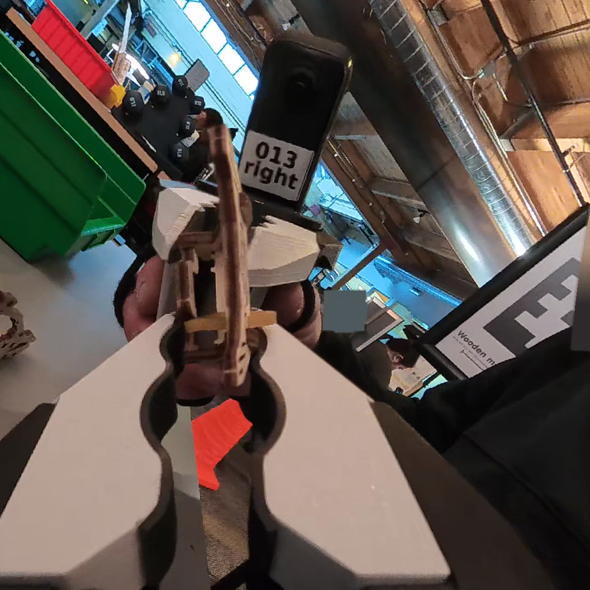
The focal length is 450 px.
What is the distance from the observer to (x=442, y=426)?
15.67 inches

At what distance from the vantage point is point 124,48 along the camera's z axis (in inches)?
121.82

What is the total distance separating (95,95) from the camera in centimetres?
168.2

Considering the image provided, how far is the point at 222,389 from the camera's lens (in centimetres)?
24.8

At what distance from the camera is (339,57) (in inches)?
9.75

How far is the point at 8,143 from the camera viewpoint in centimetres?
32.9

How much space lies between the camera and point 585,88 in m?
4.17
